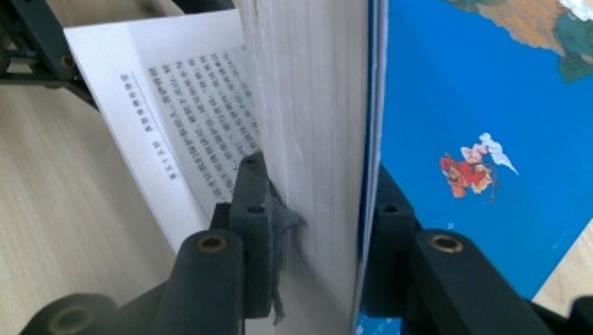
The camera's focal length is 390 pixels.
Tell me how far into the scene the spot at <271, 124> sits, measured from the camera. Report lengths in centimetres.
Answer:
The spot at <271, 124> has a depth from the camera of 8.5 cm.
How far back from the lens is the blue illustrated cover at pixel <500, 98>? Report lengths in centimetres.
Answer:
In camera coordinates, the blue illustrated cover at pixel <500, 98> has a depth of 22.3 cm.
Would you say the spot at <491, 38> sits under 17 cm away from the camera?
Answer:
no
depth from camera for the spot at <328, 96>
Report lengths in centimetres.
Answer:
Measured from the camera, the spot at <328, 96> is 7.3 cm away.
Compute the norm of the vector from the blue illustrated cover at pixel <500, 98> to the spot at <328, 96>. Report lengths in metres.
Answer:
distance from the blue illustrated cover at pixel <500, 98> to the spot at <328, 96> is roughly 0.187 m
